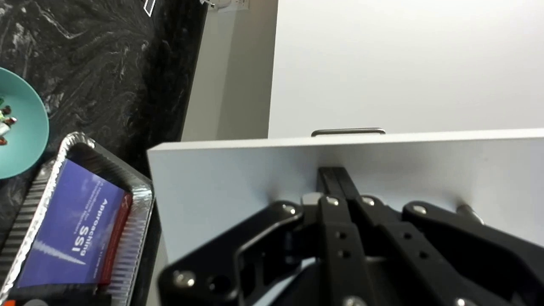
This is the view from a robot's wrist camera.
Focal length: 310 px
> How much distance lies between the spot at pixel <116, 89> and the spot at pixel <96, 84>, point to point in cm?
7.0 cm
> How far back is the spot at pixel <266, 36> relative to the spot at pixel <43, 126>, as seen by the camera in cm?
53.0 cm
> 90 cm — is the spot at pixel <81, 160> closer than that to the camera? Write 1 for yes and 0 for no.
1
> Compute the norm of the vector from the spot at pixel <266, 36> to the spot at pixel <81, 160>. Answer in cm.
71.3 cm
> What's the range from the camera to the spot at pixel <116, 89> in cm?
85.0 cm
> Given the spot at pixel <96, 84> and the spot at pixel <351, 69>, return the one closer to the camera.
the spot at pixel <351, 69>
